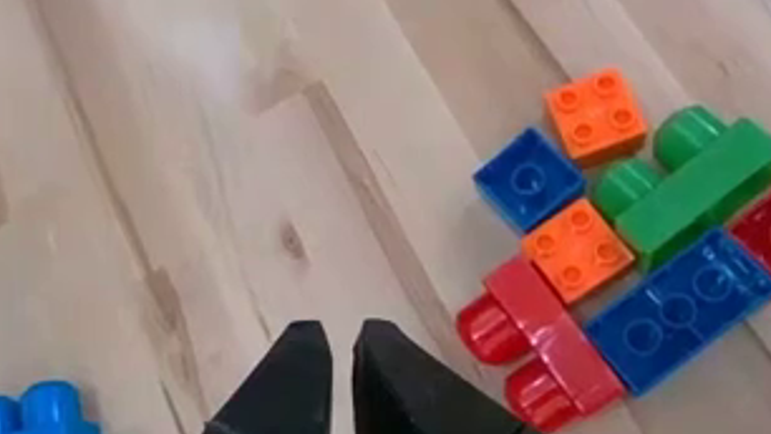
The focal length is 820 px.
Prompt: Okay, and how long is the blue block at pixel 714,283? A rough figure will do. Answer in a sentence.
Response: I'd put the blue block at pixel 714,283 at 6 cm.

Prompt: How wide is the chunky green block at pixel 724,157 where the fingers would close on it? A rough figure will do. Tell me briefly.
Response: Best guess: 4 cm.

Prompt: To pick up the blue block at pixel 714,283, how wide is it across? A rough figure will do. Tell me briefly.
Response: Roughly 3 cm.

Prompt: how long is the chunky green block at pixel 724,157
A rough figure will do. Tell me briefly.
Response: Maybe 6 cm.

